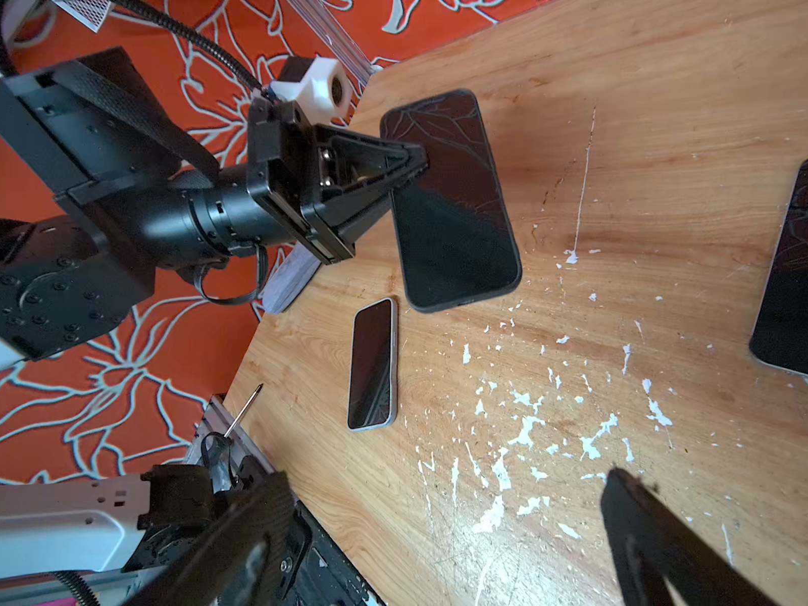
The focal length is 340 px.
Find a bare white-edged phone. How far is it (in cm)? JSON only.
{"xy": [372, 394], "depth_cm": 40.6}
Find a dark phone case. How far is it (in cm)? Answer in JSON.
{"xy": [510, 287], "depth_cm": 20.5}
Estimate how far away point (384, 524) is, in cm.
34.6
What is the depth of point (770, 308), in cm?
22.8
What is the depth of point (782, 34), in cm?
28.9
